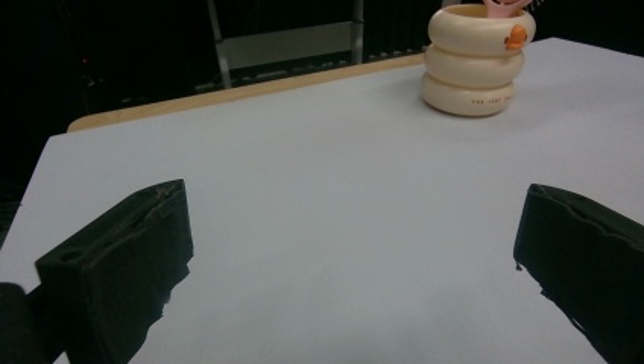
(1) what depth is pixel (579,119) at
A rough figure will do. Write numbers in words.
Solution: Thirty-five centimetres.
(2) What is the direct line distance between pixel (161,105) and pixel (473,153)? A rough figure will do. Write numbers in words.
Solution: Forty centimetres.
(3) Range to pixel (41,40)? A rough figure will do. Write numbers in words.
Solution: One hundred one centimetres.
